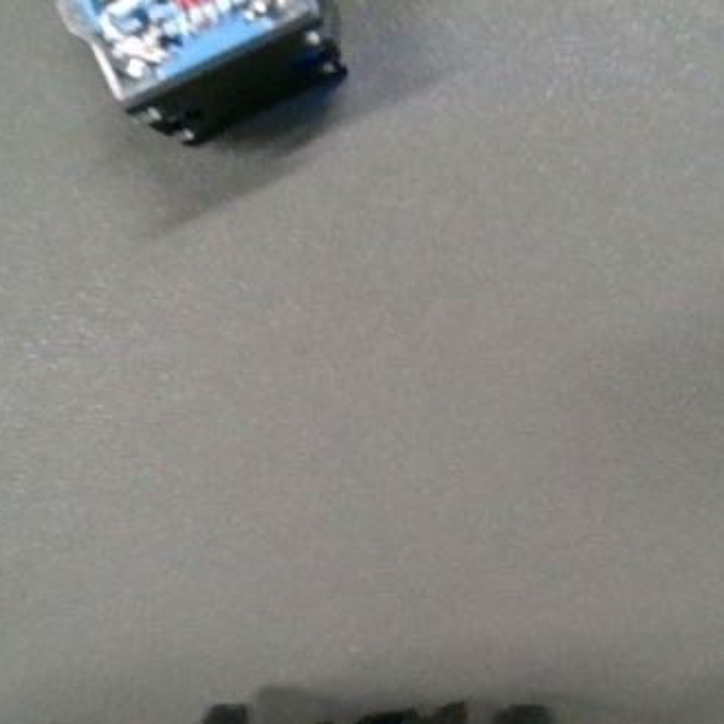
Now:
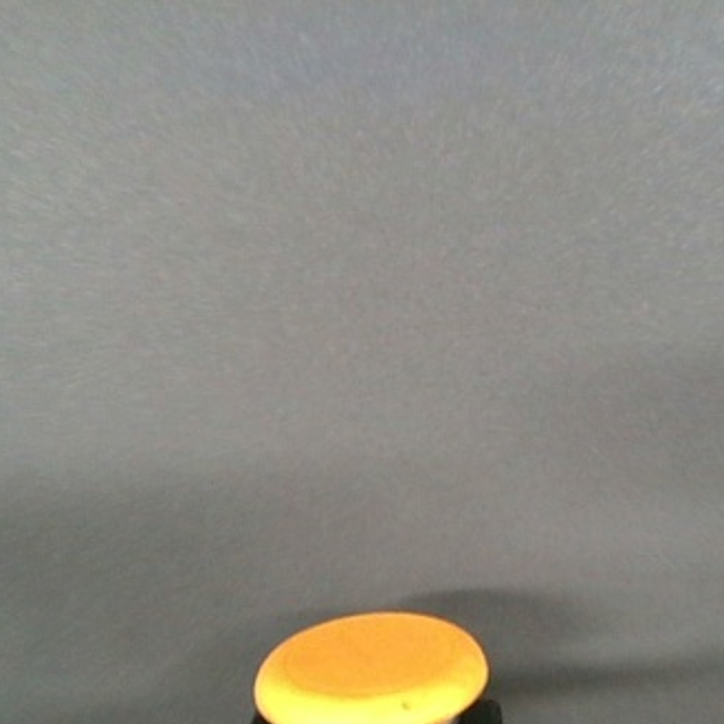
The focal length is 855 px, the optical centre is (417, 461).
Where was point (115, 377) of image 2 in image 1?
out of view
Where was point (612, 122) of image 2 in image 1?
out of view
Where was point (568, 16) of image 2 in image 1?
out of view
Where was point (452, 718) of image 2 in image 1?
moved
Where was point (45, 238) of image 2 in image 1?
out of view
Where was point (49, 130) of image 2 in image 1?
out of view
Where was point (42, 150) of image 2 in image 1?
out of view
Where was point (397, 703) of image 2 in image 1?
out of view
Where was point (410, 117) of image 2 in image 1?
out of view
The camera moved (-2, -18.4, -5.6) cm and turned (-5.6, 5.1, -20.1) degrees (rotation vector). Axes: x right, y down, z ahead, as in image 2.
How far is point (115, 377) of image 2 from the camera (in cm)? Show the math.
In image 1: out of view, so can't triangulate
Depth by eye: about 17.7 cm
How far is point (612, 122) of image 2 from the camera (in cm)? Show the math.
In image 1: out of view, so can't triangulate
Depth by eye: about 16.4 cm
